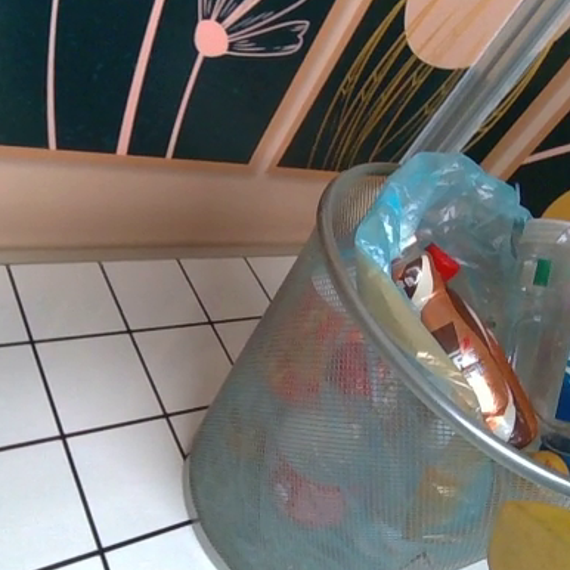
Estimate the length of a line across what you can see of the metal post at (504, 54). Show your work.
Actual size ~ 5.4 cm
Edge pixels: (489, 43), (525, 71)
Apparent size = sqrt((525 - 489)**2 + (71 - 43)**2) = 46 px
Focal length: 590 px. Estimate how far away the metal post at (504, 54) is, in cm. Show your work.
Distance from the camera = focal length * actual size / apparent size = 590 * 5.4 / 46 = 69.3 cm
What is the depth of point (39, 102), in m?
0.509
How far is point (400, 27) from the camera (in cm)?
61.8
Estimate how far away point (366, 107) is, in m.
0.695
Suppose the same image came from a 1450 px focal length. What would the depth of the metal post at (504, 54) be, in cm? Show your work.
Distance from the camera = focal length * actual size / apparent size = 1450 * 5.4 / 46 = 170.2 cm
